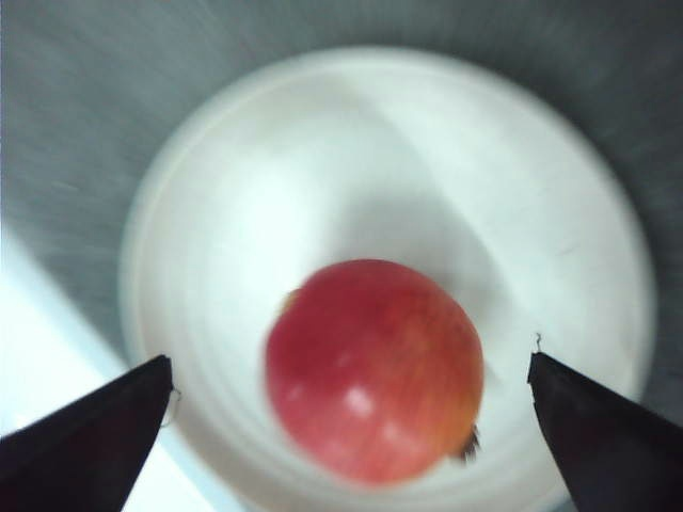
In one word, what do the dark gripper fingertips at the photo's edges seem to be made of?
Rubber

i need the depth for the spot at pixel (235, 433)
21.6 cm or so.

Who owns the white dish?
The photo can't tell.

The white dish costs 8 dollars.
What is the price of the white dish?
The white dish costs 8 dollars.

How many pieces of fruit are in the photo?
There is one piece of fruit.

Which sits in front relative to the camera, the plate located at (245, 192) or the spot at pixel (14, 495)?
The spot at pixel (14, 495) sits closer.

